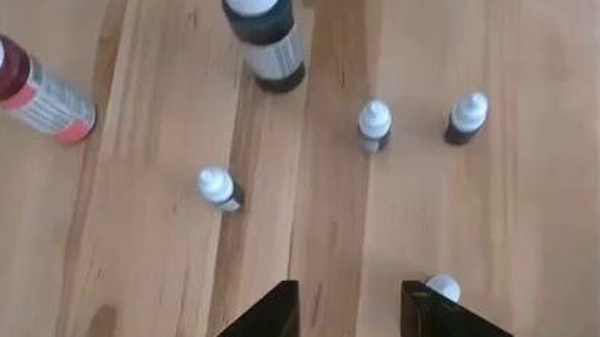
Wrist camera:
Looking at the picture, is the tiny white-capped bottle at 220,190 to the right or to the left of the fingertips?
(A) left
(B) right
(A) left
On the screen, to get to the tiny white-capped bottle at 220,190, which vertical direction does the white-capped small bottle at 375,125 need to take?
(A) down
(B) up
(A) down
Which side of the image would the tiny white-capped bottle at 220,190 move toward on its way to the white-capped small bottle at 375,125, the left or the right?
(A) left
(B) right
(B) right
